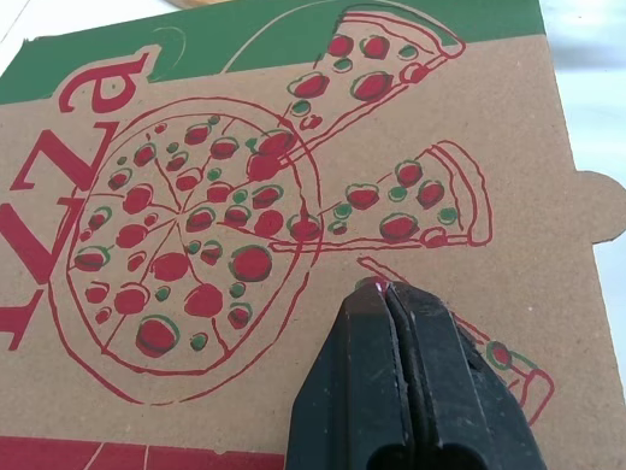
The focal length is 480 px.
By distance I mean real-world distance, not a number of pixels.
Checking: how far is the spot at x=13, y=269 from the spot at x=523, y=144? 14.3 centimeters
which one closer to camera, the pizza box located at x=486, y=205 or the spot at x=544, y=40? The pizza box located at x=486, y=205
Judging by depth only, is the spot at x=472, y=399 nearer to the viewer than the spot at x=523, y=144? Yes
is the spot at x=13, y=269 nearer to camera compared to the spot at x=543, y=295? No
